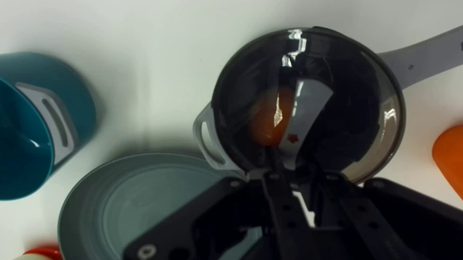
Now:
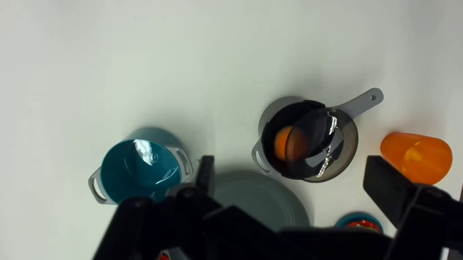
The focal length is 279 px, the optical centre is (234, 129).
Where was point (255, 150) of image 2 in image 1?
[202, 119]
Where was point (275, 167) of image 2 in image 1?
[234, 157]
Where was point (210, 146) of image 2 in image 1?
[141, 103]
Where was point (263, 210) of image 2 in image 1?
hidden
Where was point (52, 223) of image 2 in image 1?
out of view
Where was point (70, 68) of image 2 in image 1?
out of view
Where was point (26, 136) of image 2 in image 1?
out of view
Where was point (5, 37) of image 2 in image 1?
out of view
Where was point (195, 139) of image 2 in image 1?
[115, 86]
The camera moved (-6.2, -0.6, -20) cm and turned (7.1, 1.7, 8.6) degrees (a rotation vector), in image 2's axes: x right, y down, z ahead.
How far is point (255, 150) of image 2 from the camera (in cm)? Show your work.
Match in image 1: (202, 119)
Lens distortion: small
With the camera's turn undone = (202, 119) rotated by (-7.1, -1.7, -8.6) degrees = (195, 159)
Shift in x = 195 - 255 = -60 px
Pixels from centre = 195 - 234 = -39 px
Depth = (focal length · move right - pixels from centre · move ahead) / shift = (279 · (-6.2) - (-39) · (-20)) / (-60) = (-1729.8 - 780) / (-60) = -2509.8 / (-60) = 41.8 cm
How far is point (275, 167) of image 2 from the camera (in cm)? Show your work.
Match in image 1: (234, 157)
Lens distortion: small
With the camera's turn undone = (234, 157) rotated by (-7.1, -1.7, -8.6) degrees = (233, 193)
Shift in x = 233 - 275 = -42 px
Pixels from centre = 233 - 234 = -1 px
Depth = (focal length · move right - pixels from centre · move ahead) / shift = (279 · (-6.2) - (-1) · (-20)) / (-42) = (-1729.8 - 20) / (-42) = -1749.8 / (-42) = 41.7 cm
